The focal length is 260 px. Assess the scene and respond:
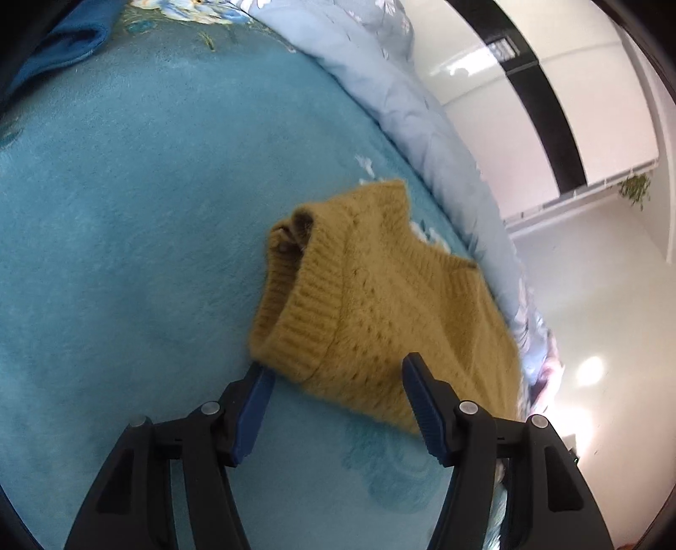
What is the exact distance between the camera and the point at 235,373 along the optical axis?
0.10 metres

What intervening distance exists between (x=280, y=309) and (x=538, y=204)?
2.12m

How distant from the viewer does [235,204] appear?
0.419 ft

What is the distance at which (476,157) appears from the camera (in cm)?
137.5

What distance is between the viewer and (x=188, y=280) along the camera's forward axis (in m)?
0.10

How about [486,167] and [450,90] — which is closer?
[450,90]

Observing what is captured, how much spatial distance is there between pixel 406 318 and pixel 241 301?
0.300ft

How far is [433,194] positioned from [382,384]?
36.3 cm

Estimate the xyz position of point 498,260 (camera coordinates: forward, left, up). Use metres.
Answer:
(0.458, -0.334, 0.065)

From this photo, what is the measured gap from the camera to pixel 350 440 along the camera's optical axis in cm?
13.4

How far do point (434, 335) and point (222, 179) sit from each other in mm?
167

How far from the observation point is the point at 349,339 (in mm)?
108

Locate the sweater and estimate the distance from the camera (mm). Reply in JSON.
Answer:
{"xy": [380, 296], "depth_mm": 131}

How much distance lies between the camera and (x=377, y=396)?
12.1 cm

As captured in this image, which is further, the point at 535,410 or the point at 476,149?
the point at 476,149

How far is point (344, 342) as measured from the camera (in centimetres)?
10.7

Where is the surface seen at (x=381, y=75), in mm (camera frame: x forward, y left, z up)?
(288, -68, 327)

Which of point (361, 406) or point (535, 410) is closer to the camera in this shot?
point (361, 406)
